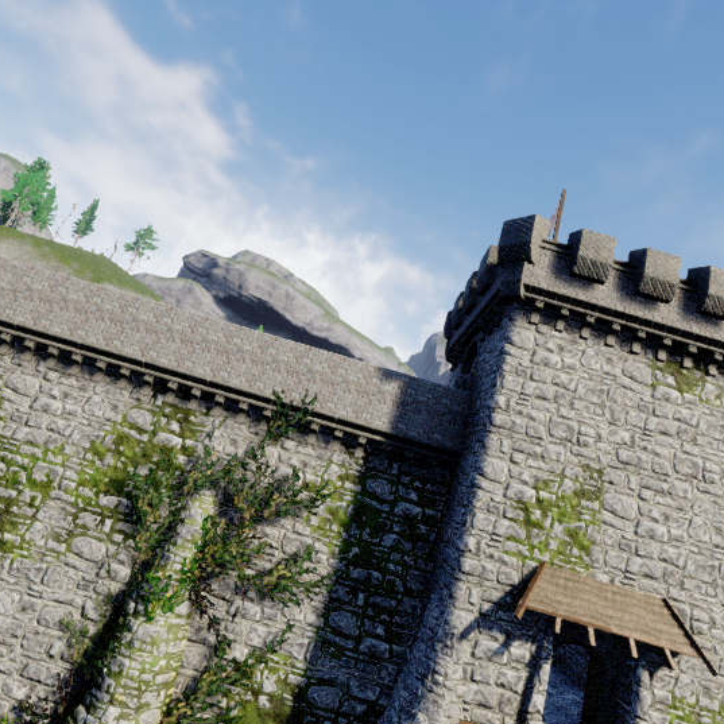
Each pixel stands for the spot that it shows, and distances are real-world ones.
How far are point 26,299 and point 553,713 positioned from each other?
25.7 metres

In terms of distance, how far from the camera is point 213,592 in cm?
1628

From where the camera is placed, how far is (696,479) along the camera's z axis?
1476 cm

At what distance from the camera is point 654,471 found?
14791 millimetres

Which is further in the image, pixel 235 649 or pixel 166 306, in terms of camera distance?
pixel 166 306

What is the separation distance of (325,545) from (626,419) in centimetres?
1220

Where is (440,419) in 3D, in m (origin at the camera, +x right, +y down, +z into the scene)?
(3.26, 2.41, 17.57)

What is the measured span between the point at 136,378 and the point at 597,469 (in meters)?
18.1

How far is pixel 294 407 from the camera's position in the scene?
17.6m

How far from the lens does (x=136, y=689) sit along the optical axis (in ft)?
48.0

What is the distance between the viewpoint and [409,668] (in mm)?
13984

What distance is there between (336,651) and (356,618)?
132 cm

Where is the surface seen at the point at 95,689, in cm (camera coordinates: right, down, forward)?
(-885, 1095, 1476)

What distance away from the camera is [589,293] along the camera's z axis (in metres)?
15.9

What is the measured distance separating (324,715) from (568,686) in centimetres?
1059

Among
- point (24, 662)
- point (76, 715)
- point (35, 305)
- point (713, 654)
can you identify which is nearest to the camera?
point (713, 654)

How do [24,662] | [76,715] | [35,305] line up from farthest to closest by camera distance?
[35,305], [24,662], [76,715]

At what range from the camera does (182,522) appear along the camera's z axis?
16401 mm

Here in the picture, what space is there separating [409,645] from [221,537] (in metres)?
8.09

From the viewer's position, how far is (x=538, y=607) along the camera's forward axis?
42.5ft

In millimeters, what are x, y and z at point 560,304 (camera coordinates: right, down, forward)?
(7461, -2147, 15815)

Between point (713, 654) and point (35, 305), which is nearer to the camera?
point (713, 654)
